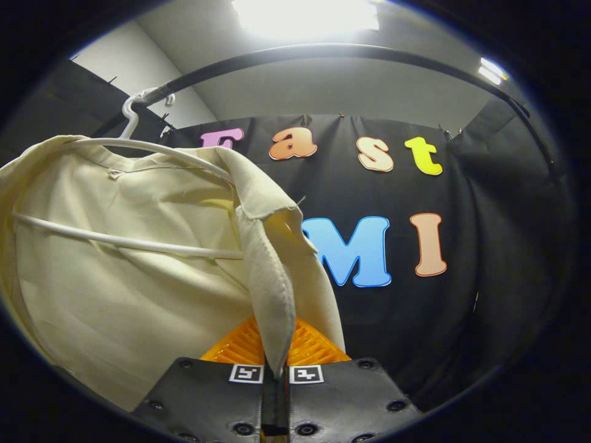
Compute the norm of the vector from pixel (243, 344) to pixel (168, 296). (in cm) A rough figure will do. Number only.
9
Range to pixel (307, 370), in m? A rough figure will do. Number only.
0.06
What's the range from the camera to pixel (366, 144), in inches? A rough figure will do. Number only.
34
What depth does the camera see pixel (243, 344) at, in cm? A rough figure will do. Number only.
9
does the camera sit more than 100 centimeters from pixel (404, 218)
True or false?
false
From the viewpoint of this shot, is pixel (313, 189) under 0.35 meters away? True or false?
false
